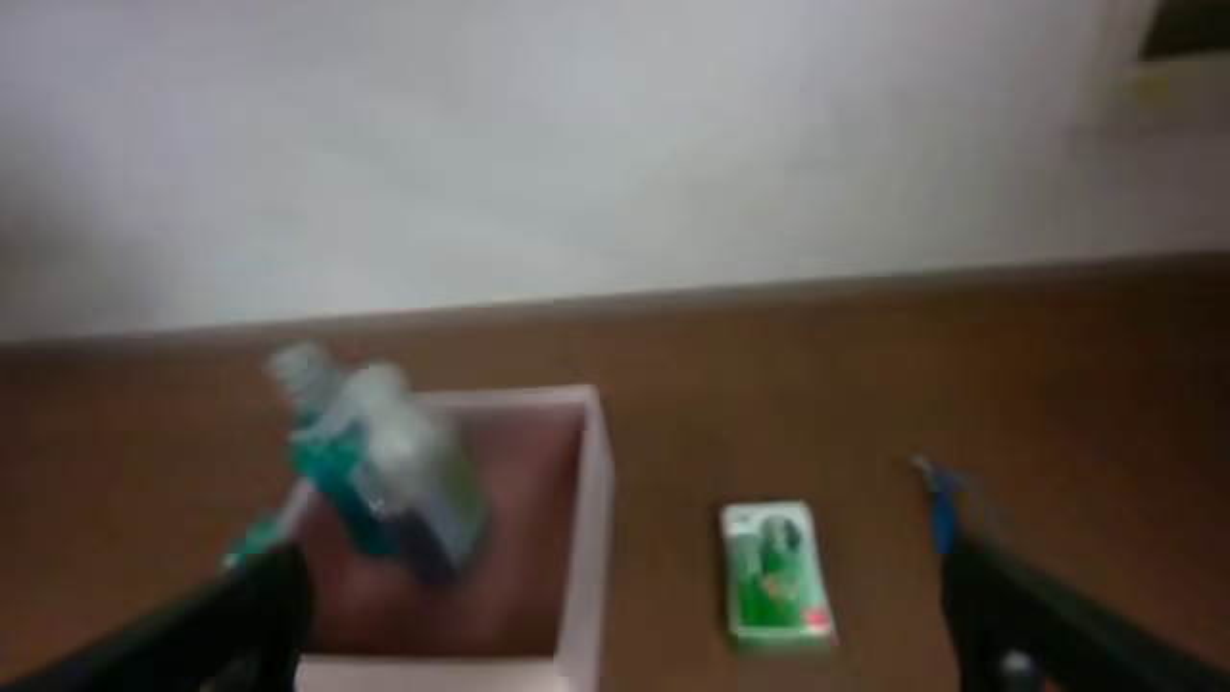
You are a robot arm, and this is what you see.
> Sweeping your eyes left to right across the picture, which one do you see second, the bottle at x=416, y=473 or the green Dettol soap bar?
The green Dettol soap bar
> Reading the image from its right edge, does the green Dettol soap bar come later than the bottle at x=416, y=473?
No
